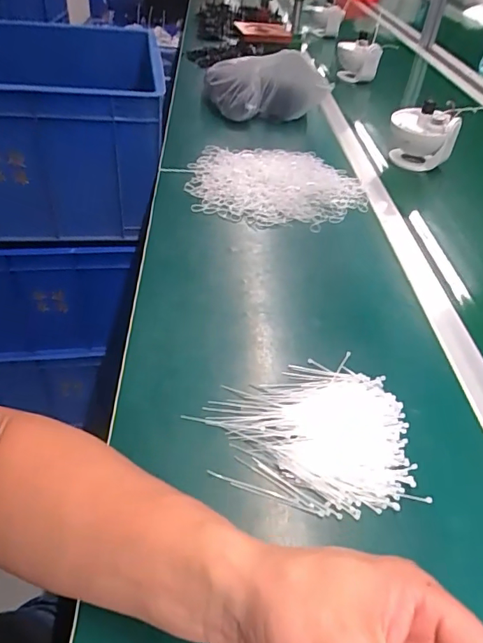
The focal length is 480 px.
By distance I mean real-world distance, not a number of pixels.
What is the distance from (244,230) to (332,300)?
183 mm

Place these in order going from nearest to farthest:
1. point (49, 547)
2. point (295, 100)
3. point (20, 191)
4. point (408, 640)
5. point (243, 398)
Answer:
point (408, 640) < point (49, 547) < point (243, 398) < point (20, 191) < point (295, 100)

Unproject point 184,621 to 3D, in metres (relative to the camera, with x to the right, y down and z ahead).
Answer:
(-0.030, 0.156, 0.247)

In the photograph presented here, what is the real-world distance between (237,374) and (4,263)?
64.5 cm

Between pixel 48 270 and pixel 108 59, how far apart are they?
0.501m

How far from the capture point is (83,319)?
103.3 centimetres

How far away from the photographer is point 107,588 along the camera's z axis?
27.3 centimetres

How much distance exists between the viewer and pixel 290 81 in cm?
97.5

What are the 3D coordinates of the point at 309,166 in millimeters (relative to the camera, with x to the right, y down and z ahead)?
(119, -270, 829)

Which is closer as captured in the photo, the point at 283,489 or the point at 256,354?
the point at 283,489

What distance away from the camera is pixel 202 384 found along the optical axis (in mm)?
467

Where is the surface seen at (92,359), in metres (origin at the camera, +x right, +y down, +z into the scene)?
(-0.345, 0.087, 1.098)

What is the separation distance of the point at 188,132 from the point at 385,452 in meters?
0.899

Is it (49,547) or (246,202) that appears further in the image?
(246,202)

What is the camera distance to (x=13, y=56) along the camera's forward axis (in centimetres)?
110.4

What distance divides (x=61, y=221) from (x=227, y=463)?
671 millimetres

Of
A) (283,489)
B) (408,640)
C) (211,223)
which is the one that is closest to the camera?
(408,640)

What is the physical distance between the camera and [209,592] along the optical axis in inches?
9.42

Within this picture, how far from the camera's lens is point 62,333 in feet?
3.434

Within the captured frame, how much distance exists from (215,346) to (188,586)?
11.26 inches

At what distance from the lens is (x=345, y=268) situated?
63.3 cm

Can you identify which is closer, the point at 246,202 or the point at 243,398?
the point at 243,398

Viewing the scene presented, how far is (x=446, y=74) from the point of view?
160.6 cm
